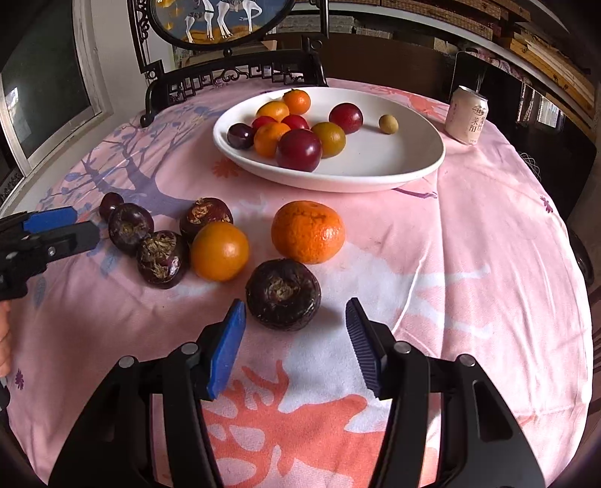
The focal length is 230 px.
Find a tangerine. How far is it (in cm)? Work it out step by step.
Location: (307, 231)
Edge pixels: (273, 220), (342, 243)
Span in the image = √((342 - 273)² + (243 - 220)²) = 73 px
Physical span ≈ 4.3 cm
Depth = focal length · physical span / span in the image = 230 · 4.3 / 73 = 13.5 cm
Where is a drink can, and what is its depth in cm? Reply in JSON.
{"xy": [468, 110], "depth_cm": 22.9}
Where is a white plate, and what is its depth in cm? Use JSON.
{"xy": [374, 160], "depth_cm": 21.5}
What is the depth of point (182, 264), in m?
0.14
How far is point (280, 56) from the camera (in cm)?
34.3
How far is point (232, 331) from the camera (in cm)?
9.3
